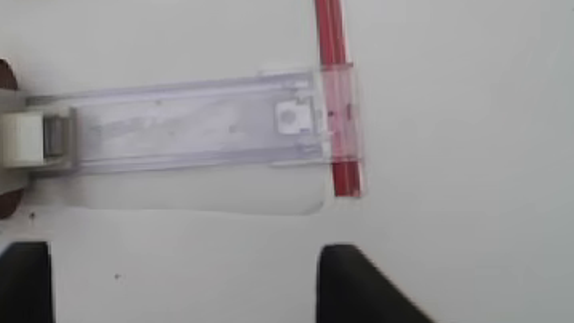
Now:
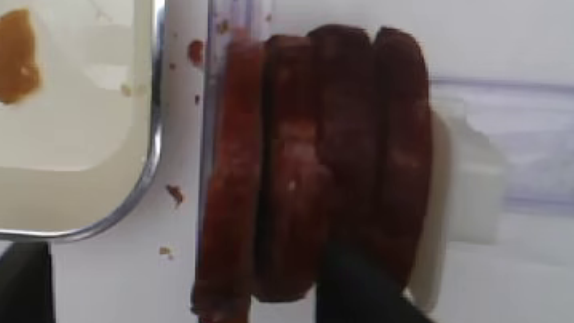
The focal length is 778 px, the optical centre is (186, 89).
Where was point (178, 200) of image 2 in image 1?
out of view
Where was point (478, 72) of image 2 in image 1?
[81, 89]
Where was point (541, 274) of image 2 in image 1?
[148, 216]
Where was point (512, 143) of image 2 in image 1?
[110, 130]
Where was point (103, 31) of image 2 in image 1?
out of view
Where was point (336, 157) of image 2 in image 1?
out of view
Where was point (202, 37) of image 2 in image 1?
out of view
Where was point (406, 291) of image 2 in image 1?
out of view
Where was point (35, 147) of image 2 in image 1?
out of view
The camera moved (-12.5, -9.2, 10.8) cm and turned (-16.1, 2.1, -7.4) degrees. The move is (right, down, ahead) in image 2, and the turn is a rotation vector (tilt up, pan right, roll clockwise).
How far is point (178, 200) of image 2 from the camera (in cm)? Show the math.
Same point in image 1: out of view, so can't triangulate
Depth by eye ~ 22.0 cm
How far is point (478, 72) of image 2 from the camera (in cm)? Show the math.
Same point in image 1: (81, 89)
Lens distortion: small
Without the rotation = (81, 89) rotated by (16.1, -2.1, 7.4) degrees = (62, -152)
Disparity in x = 62 - 478 = -416 px
Pixels from centre = 62 - 186 = -124 px
Depth = (focal length * move right - pixels from centre * move ahead) / disparity = (778 * (-12.5) - (-124) * 10.8) / (-416) = (-9725 - (-1339.2)) / (-416) = -8385.8 / (-416) = 20.2 cm
